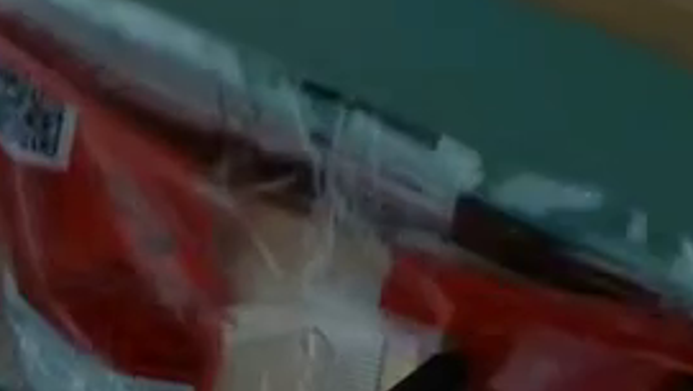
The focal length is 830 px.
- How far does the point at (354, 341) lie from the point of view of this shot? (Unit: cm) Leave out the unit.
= 12.2
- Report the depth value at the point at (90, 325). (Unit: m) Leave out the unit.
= 0.140
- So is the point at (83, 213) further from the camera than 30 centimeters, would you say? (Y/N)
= N
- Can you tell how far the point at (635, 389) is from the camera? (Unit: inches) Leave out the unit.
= 4.1
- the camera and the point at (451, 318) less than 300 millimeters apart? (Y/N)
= Y
